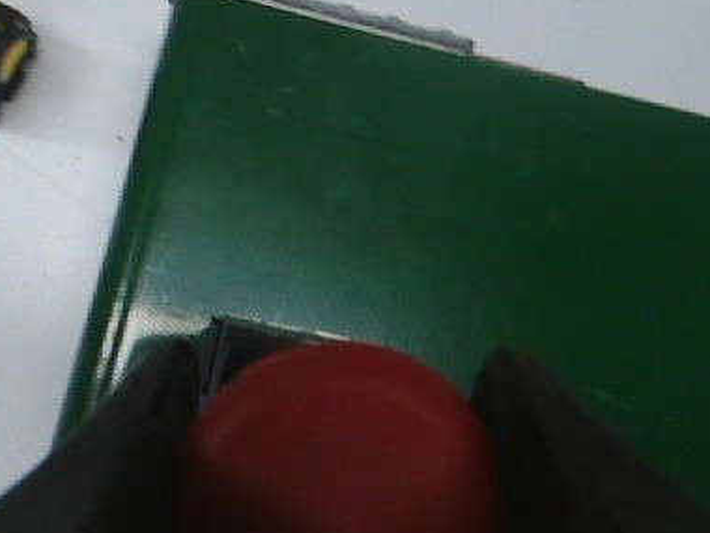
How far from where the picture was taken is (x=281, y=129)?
0.227m

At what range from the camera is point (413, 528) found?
4.09 inches

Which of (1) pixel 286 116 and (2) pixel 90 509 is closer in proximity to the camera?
(2) pixel 90 509

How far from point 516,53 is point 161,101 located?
0.470 feet

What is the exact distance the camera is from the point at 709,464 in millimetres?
240

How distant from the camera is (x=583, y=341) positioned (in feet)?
0.778

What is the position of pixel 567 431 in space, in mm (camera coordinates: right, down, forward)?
(23, 18, 101)

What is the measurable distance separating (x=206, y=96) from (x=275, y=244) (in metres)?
0.040

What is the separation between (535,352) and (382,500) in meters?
0.137

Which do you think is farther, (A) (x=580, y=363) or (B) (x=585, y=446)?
(A) (x=580, y=363)

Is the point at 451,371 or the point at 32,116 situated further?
the point at 32,116

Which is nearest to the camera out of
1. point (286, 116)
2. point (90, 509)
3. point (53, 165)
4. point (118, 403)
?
point (90, 509)

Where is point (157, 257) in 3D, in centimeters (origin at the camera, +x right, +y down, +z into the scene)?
(-4.7, -0.2, 21.9)

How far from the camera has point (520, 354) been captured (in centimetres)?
11.9

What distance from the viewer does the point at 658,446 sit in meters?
0.238

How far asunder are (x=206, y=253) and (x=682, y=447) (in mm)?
130

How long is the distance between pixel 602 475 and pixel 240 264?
14.2 centimetres

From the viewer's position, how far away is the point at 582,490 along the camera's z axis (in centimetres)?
8.9

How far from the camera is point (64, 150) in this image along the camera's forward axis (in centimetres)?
28.3

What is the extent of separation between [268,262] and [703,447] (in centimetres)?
12.0

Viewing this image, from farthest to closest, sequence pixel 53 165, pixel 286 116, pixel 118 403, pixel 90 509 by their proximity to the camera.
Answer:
pixel 53 165 > pixel 286 116 > pixel 118 403 > pixel 90 509

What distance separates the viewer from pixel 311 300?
0.225m

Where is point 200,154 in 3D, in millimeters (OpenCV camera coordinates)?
(-38, -27, 223)
